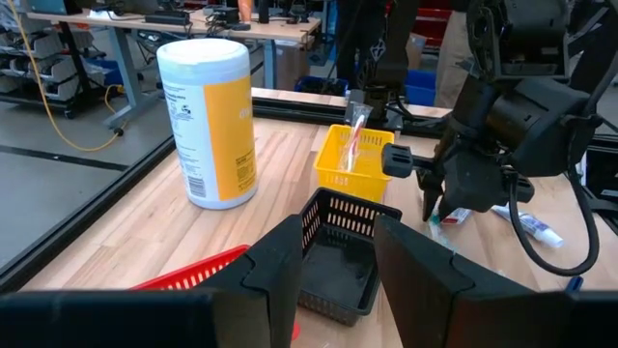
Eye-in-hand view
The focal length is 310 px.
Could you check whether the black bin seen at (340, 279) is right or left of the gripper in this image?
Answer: Right.
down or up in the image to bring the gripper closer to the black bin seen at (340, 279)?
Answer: Down.
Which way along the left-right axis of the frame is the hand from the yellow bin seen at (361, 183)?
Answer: Left.
